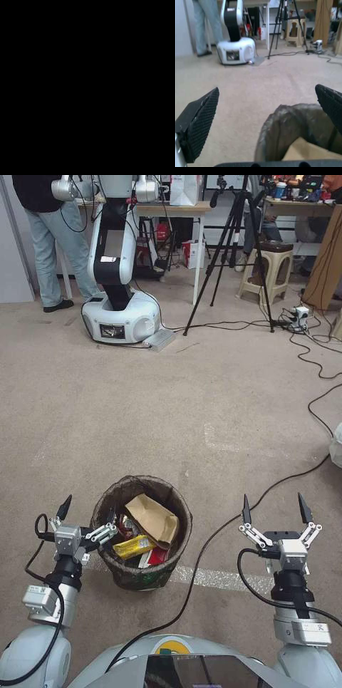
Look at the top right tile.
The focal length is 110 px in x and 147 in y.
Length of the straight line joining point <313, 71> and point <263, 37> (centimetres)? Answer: Approximately 235.7 cm.
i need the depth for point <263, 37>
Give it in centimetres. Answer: Approximately 340.4 cm.
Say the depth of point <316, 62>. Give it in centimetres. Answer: Approximately 155.3 cm.
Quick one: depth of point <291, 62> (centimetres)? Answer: Approximately 157.2 cm.
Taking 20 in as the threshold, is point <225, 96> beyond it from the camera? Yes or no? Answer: Yes.
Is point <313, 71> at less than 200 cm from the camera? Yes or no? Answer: Yes.
